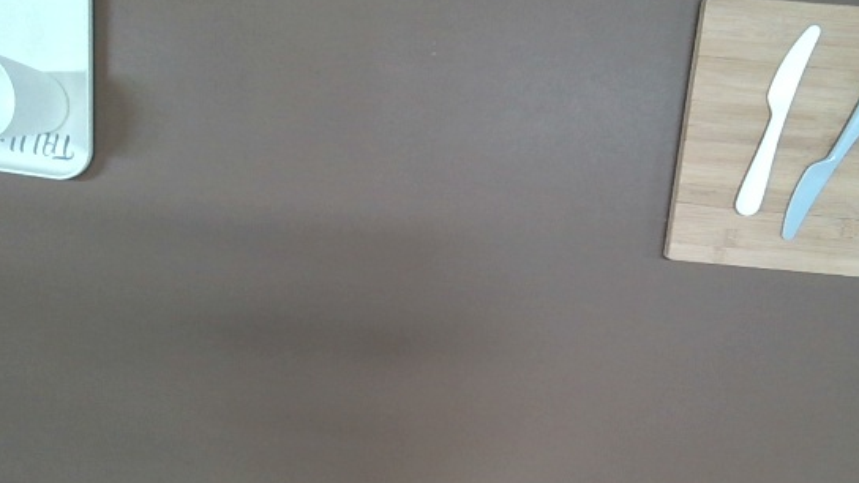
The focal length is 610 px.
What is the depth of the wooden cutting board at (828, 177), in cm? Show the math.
Physical size ~ 23.9 cm
Opposite edges: (821, 271), (842, 7)
Size in the image = sqrt((842 - 821)**2 + (271 - 7)**2) = 265 px
Depth = focal length * physical size / size in the image = 610 * 23.9 / 265 = 55.0 cm
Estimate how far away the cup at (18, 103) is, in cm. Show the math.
Physical size ~ 6.5 cm
Opposite edges: (18, 62), (18, 134)
Size in the image = 134 - 62 = 72 px
Depth = focal length * physical size / size in the image = 610 * 6.5 / 72 = 55.1 cm
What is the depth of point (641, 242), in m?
0.599
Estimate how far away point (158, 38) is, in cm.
57.0
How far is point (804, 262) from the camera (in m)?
0.590
